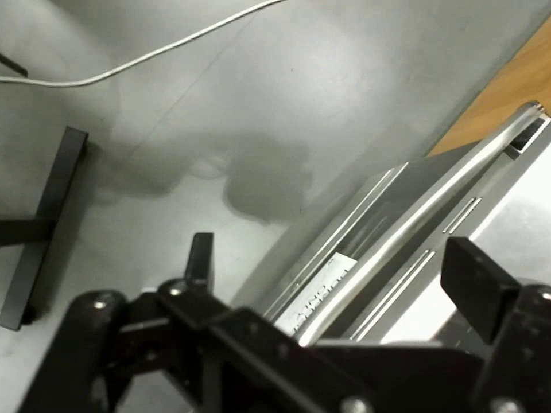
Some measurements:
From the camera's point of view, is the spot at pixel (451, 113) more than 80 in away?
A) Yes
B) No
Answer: B
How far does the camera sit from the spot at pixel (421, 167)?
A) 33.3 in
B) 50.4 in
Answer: A
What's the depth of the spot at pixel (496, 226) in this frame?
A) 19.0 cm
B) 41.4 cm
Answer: B
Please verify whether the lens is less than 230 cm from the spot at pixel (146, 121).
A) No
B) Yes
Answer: B
